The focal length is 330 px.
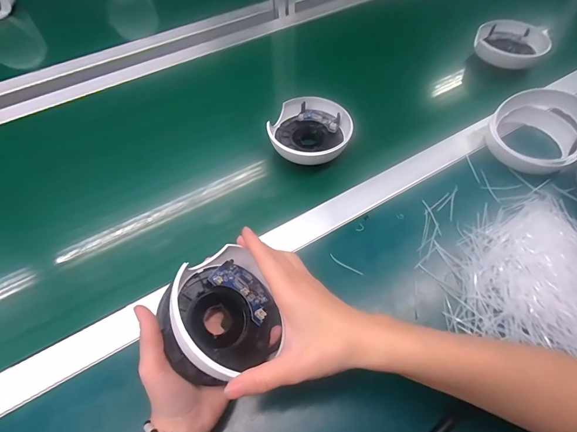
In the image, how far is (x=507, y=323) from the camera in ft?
1.13

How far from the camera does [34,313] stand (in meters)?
0.39

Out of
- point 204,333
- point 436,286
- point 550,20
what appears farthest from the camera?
point 550,20

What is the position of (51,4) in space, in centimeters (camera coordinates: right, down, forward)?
(-54.5, -48.8, 76.4)

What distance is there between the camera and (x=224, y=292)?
314 mm

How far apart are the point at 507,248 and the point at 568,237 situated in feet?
0.26

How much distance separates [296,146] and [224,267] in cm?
22.9

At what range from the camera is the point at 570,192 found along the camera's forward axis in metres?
0.44

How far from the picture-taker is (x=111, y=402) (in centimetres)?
31.6

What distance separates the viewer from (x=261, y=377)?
23.0 centimetres

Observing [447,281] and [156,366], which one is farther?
[447,281]

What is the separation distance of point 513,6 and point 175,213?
58.22 inches

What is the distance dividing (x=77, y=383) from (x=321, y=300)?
0.26 meters

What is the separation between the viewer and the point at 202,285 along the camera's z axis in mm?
308

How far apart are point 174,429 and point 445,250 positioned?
13.11 inches

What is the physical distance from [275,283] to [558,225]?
14.58 inches

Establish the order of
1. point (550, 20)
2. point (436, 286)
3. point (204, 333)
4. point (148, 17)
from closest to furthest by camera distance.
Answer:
1. point (204, 333)
2. point (436, 286)
3. point (148, 17)
4. point (550, 20)

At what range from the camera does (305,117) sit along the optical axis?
19.71 inches

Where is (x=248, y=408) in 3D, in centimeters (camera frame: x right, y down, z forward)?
(-3.7, 18.0, 30.9)

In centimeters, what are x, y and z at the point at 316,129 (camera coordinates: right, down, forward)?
(4.1, -12.9, 49.0)

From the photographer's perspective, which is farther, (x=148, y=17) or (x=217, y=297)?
(x=148, y=17)

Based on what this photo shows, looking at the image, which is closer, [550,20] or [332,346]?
[332,346]

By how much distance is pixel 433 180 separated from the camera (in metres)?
0.44
